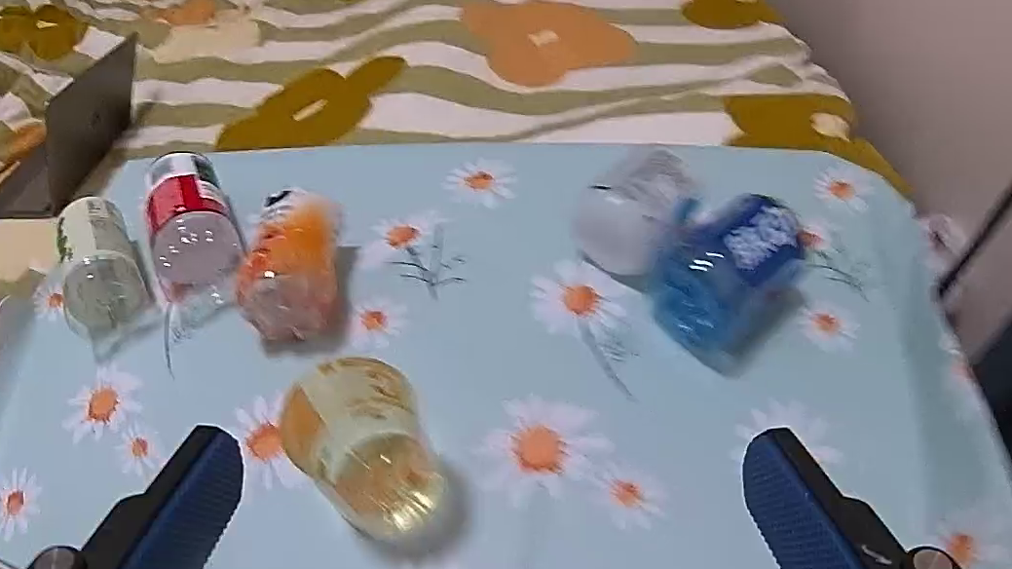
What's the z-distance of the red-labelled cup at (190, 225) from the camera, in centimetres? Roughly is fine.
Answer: 36
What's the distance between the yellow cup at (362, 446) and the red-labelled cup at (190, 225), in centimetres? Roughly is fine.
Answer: 22
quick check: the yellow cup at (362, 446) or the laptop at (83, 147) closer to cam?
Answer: yellow cup
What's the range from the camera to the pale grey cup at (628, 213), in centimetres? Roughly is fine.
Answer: 34
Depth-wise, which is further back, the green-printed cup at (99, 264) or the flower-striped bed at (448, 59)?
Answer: flower-striped bed
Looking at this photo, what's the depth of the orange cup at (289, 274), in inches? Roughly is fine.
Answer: 13
